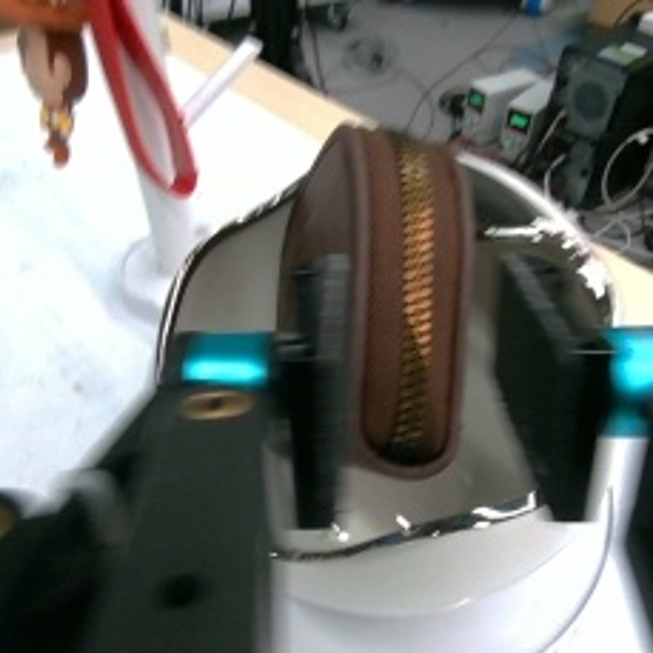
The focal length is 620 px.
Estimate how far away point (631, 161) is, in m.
1.48
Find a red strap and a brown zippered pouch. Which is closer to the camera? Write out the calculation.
Red strap: pixel (124, 47), depth: about 21.2 cm
Brown zippered pouch: pixel (383, 206), depth: about 10.2 cm
Comparison: 10.2 < 21.2
Closer: brown zippered pouch
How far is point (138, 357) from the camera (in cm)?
27.2
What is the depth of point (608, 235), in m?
1.42
